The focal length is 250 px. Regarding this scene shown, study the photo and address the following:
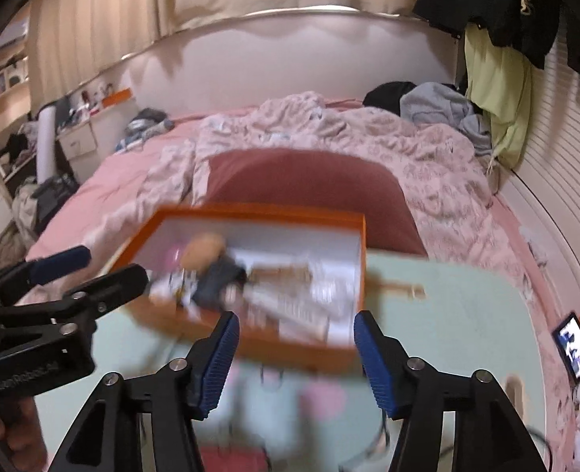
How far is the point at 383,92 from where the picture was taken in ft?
2.97

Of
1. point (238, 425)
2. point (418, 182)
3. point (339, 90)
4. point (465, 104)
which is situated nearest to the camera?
point (238, 425)

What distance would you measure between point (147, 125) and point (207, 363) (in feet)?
4.88

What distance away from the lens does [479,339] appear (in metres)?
0.17

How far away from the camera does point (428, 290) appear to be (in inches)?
8.81

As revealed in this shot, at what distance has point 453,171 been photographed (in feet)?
1.89

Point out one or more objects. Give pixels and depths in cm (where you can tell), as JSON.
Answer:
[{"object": "plush", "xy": [204, 252], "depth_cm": 24.4}, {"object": "lit phone", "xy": [577, 348]}]

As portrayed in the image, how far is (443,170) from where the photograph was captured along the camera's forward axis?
565mm

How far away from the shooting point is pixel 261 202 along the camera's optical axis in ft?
0.96

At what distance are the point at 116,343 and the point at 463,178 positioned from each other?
81.8 cm

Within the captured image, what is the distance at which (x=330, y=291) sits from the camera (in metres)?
0.23

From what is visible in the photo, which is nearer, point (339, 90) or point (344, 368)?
point (344, 368)

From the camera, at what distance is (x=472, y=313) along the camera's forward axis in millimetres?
193

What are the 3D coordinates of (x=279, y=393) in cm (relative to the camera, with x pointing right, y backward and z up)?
(-0.9, -16.5, -12.4)

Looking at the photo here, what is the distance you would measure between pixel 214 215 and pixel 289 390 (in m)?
0.19

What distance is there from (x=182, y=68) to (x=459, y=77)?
1.45m

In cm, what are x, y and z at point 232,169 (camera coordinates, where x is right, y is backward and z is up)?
(-8.4, -34.1, 9.7)

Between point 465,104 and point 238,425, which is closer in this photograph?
point 238,425
